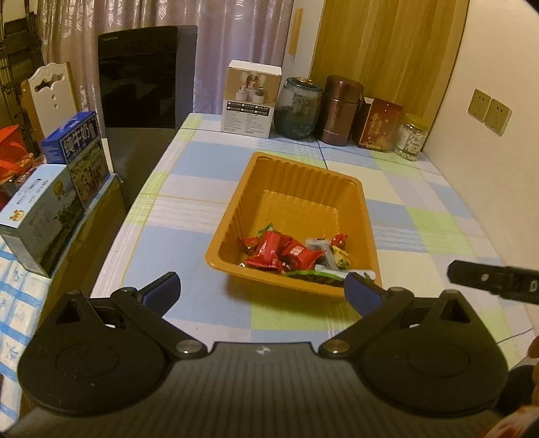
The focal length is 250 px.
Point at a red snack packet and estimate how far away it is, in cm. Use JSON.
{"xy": [300, 257], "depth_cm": 33.0}
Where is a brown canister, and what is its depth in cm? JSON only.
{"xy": [343, 93], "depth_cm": 60.3}
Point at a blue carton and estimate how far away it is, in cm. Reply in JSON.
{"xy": [55, 202], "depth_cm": 53.3}
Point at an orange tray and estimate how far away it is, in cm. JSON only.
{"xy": [307, 201], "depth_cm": 48.0}
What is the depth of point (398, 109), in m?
0.620
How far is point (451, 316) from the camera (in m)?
0.070
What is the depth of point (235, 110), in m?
0.604
